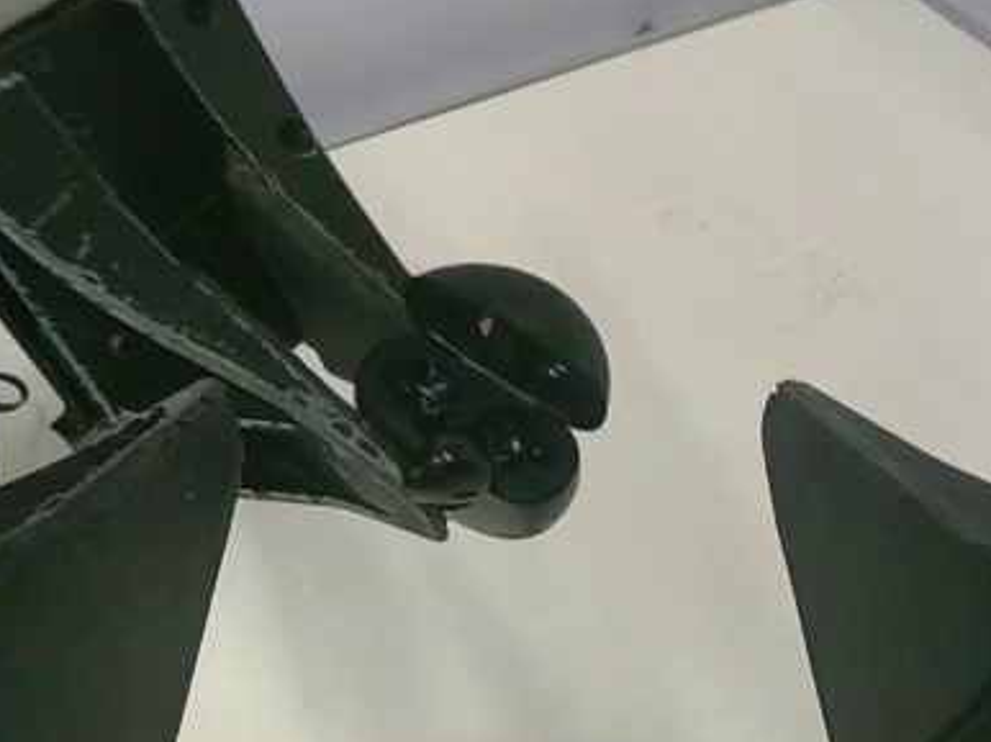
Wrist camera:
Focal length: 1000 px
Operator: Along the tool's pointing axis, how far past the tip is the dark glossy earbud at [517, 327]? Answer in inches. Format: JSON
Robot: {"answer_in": 1.2}
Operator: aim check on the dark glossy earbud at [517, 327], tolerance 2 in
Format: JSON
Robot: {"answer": true}
